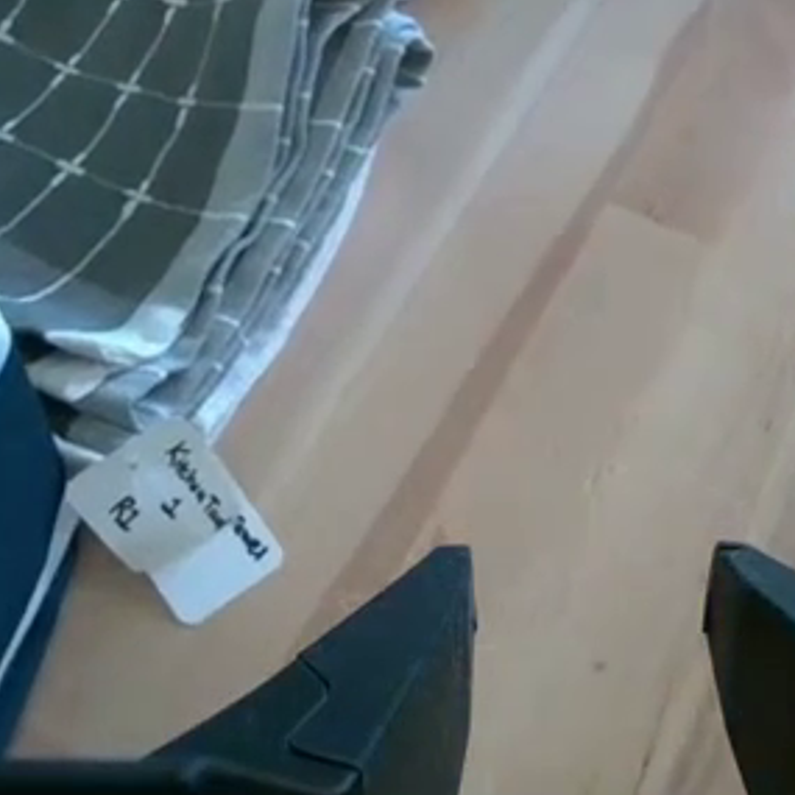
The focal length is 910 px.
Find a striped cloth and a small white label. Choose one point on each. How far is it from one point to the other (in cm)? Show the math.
Striped cloth: at (118, 85), depth: about 32.3 cm
Small white label: at (160, 503), depth: about 26.2 cm
Gap across the image: about 15.0 cm
Depth gap = 32.3 - 26.2 = 6.1 cm
Total distance = sqrt(gap across the image^2 + depth gap^2) = sqrt(15.0^2 + 6.1^2) = 16.2 cm
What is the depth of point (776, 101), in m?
0.34
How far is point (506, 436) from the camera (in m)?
0.28
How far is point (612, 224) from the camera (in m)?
0.32
